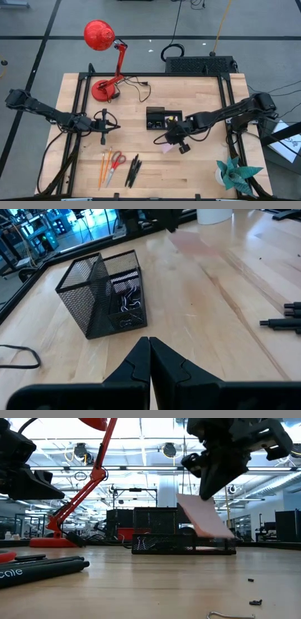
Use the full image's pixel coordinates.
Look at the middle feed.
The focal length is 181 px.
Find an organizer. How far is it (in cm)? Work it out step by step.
Location: (102, 293)
Endpoints: (92, 254), (110, 334)
Apparent size = sqrt((110 - 92)^2 + (334 - 254)^2) = 82 px
Real size: about 13.9 cm
Depth = focal length * real size / apparent size = 181 * 13.9 / 82 = 30.7 cm
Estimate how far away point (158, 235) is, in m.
0.580
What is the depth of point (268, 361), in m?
0.183
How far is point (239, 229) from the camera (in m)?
0.440
